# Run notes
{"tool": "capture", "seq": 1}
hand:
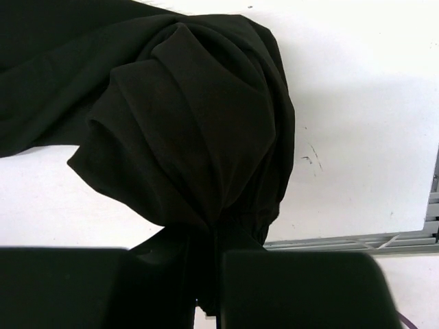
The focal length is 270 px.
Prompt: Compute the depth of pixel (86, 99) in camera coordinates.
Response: about 29.2 cm

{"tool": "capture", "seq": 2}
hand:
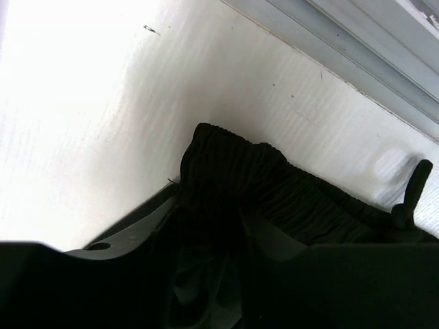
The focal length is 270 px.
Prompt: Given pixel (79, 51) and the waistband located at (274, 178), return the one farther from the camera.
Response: the waistband located at (274, 178)

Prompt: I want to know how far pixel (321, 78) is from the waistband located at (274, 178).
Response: about 5.3 cm

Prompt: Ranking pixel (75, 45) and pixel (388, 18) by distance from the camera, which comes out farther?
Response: pixel (388, 18)

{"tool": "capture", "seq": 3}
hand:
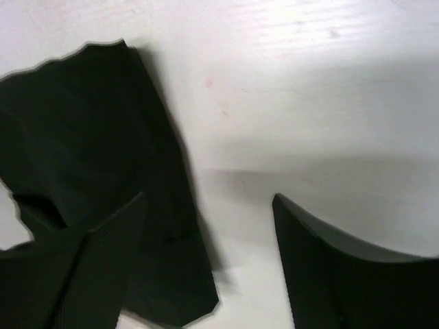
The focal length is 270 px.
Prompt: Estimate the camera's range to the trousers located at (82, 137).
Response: about 17.7 cm

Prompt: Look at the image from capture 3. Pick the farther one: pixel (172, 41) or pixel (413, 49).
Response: pixel (172, 41)

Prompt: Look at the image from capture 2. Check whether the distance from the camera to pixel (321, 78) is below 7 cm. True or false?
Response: false

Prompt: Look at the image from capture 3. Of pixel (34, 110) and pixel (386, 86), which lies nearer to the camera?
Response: pixel (386, 86)

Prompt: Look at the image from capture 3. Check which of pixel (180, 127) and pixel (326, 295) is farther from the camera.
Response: pixel (180, 127)

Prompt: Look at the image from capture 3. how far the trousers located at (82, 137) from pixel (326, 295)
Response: about 16.8 cm

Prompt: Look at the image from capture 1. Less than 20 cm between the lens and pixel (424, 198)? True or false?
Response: false

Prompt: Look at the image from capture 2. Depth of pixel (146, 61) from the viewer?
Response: about 11.0 cm

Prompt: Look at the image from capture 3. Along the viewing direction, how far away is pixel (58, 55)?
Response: about 22.4 cm

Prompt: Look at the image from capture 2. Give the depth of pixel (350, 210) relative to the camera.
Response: about 15.8 cm

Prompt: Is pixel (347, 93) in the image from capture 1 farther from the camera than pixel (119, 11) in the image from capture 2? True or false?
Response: true

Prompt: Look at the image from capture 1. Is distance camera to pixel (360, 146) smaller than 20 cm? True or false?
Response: false

